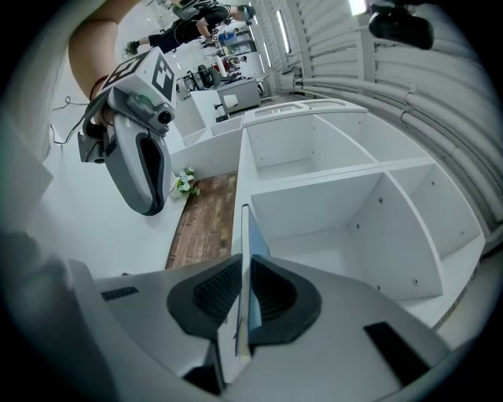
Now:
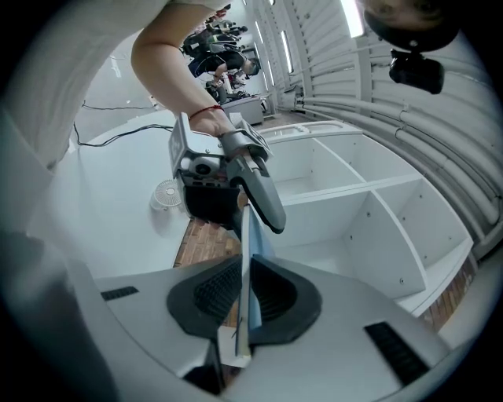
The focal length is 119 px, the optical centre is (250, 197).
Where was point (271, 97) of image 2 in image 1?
[268, 79]
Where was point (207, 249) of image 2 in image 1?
[202, 239]
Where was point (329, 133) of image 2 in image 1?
[331, 110]
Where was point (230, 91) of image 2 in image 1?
[224, 74]
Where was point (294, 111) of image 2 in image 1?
[293, 93]
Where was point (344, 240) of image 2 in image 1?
[350, 229]
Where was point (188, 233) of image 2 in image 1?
[182, 223]
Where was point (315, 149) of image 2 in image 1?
[316, 127]
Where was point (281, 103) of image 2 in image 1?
[279, 85]
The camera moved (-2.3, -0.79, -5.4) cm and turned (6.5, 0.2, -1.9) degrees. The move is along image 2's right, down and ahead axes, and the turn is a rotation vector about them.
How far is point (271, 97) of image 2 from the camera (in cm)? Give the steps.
Same point in image 1: (268, 79)
Lens distortion: too large to triangulate
Depth ≈ 264.0 cm
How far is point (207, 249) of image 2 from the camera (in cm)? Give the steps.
Same point in image 1: (202, 239)
Lens distortion: small
Without the rotation = (202, 239) rotated by (-6.5, -0.2, 1.9) degrees = (198, 253)
Parallax in x = 198 - 207 = -9 px, too small to triangulate
Depth ≈ 57.1 cm
